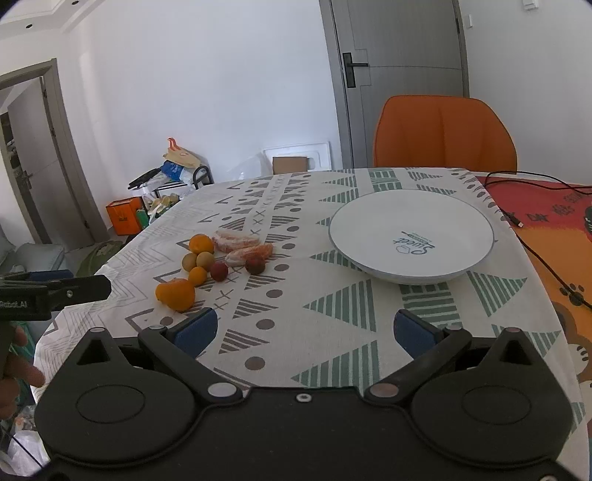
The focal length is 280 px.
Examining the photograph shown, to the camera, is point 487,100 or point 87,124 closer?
point 487,100

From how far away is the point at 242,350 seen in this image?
241mm

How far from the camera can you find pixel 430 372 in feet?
0.200

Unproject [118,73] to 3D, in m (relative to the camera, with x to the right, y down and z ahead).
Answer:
(-1.555, -1.432, 1.576)

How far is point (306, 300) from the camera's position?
0.941 feet

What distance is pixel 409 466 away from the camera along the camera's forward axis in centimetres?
3.4

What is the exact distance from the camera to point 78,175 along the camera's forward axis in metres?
1.918

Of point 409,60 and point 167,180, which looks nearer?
point 409,60

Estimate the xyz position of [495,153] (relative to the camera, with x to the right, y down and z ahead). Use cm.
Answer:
(57.8, -27.8, 66.0)

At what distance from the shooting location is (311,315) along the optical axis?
0.270 metres

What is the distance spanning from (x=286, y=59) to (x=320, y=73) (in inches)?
9.53

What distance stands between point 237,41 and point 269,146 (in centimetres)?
79.6

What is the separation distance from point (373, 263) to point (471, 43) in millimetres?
1669

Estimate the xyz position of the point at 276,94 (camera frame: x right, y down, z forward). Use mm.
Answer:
(-186, -974, 1594)

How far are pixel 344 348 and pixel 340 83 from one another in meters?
1.665

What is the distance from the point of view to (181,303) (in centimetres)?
28.9

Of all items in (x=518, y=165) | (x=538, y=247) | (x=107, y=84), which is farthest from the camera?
(x=107, y=84)

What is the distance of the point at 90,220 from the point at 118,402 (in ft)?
10.133

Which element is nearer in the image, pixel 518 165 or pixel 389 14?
pixel 518 165

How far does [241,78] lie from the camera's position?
156.1 cm

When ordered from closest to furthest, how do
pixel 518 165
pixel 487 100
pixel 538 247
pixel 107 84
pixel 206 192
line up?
pixel 538 247 → pixel 206 192 → pixel 518 165 → pixel 487 100 → pixel 107 84

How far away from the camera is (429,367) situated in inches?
2.48

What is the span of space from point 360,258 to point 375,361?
12.6 cm
